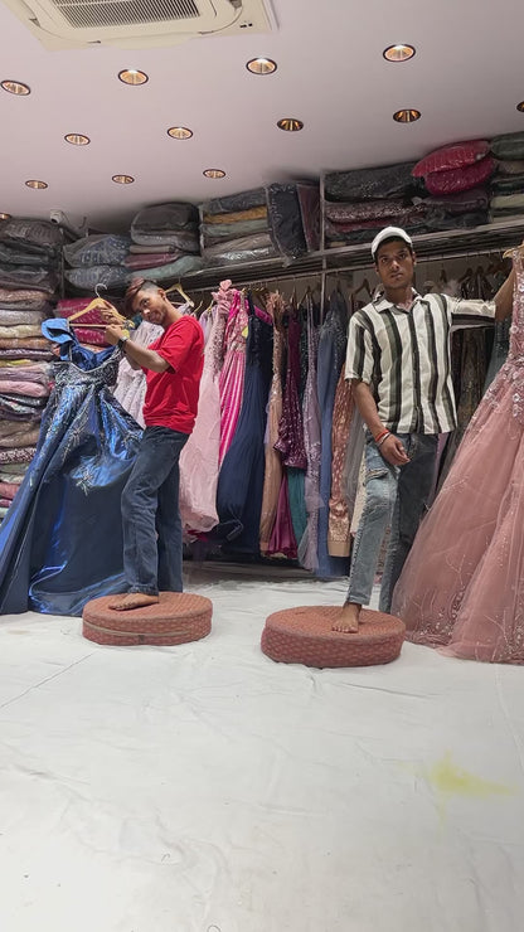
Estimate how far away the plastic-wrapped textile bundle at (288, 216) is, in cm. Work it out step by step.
Endpoints: (279, 183), (291, 258)
Physical size ≈ 39.5 cm
Size in the image = √((291 − 279)² + (258 − 183)²) = 76 px
Focal length ≈ 680 px
Distance from the camera = focal length × physical size ÷ size in the image = 680 × 39.5 ÷ 76 = 353.4 cm
